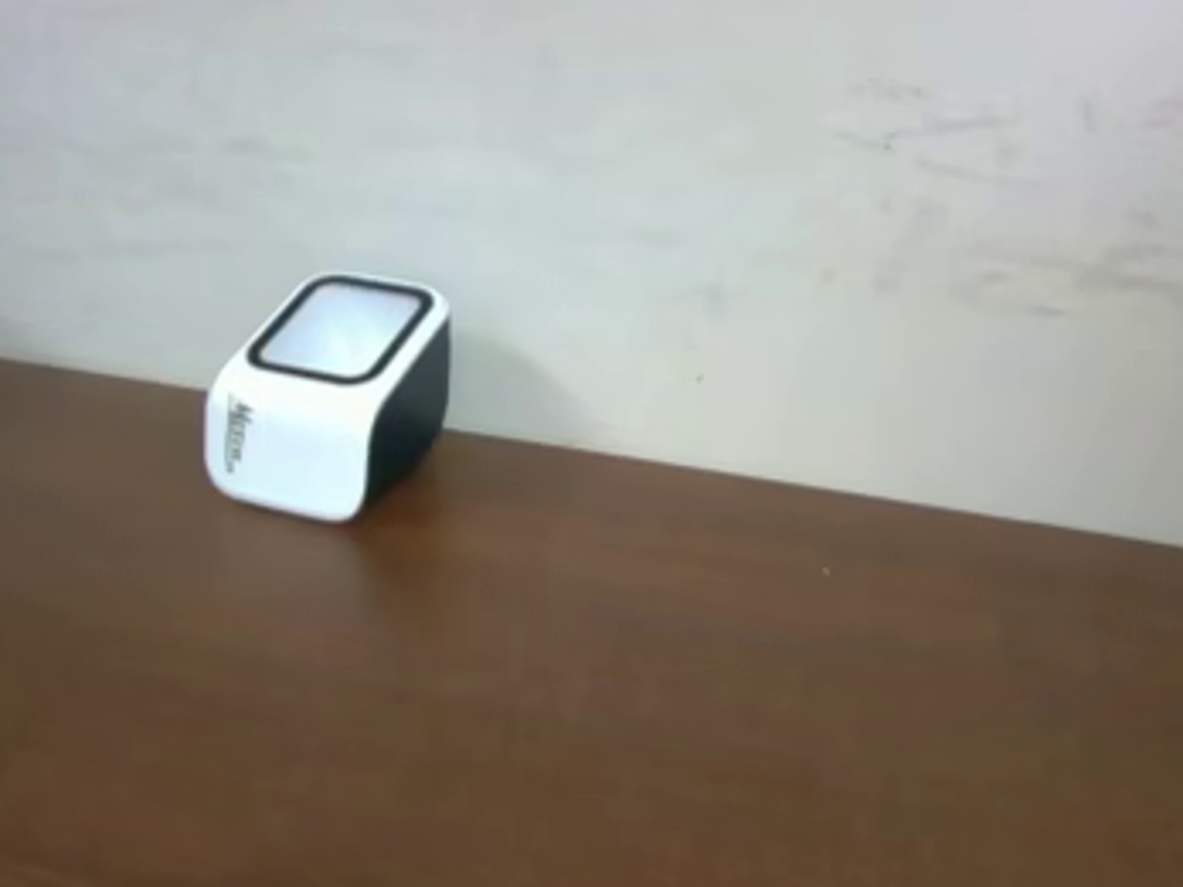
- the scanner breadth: 12.1cm.
